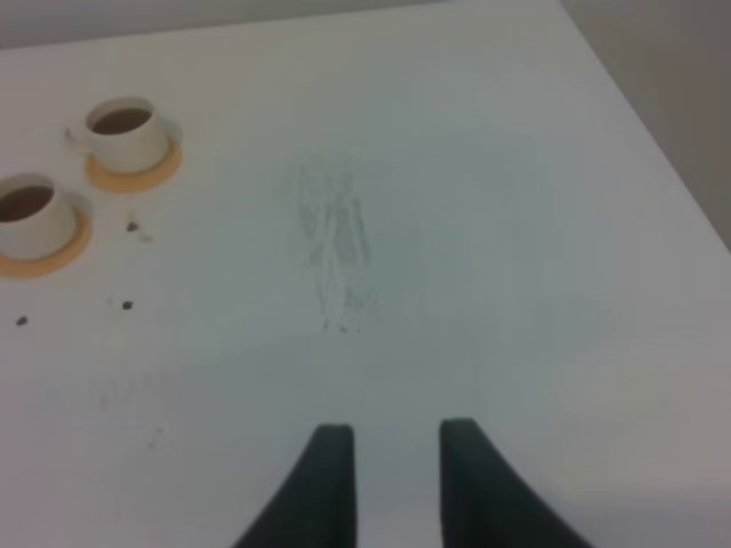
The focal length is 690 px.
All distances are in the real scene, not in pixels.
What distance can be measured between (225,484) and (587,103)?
16.39 inches

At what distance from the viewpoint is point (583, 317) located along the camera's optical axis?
427 millimetres

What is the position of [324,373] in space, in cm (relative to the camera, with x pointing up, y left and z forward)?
(-5.6, 2.3, 40.7)

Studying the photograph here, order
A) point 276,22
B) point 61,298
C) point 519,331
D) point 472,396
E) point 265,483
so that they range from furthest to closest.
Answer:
point 276,22
point 61,298
point 519,331
point 472,396
point 265,483

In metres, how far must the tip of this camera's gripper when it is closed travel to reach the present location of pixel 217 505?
0.265

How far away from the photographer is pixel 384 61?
62.5 cm

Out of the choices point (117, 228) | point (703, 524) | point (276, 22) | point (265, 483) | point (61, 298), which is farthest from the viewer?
point (276, 22)

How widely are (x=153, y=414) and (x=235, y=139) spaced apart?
9.92 inches

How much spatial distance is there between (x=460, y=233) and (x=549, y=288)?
2.88 inches

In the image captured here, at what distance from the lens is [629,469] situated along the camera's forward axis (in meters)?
0.362

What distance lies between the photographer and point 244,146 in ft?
1.812

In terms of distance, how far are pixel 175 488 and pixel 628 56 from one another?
2.011 feet

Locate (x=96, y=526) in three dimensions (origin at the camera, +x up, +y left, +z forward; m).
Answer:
(-0.035, 0.037, 0.097)

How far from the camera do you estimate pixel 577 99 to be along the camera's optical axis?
575mm

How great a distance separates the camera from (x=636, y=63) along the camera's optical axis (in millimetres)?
710

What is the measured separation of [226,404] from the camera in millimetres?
396

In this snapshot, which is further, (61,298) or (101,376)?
(61,298)

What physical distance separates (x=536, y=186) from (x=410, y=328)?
0.160m

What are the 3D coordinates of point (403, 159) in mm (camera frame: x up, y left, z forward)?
(93, -31, 535)

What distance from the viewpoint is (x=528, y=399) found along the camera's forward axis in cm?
39.1

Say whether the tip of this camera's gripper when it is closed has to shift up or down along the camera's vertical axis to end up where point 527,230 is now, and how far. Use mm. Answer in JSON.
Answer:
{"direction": "up", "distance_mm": 65}

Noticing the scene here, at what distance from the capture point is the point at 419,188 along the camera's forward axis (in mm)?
511

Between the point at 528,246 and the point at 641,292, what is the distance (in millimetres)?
77

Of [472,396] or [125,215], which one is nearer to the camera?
[472,396]

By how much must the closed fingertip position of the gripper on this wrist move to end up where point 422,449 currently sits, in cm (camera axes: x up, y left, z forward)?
(-6.2, -2.7, 25.4)

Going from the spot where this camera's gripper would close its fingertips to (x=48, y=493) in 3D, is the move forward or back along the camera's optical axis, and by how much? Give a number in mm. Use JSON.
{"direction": "back", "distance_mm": 26}

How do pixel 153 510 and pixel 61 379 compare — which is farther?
pixel 61 379
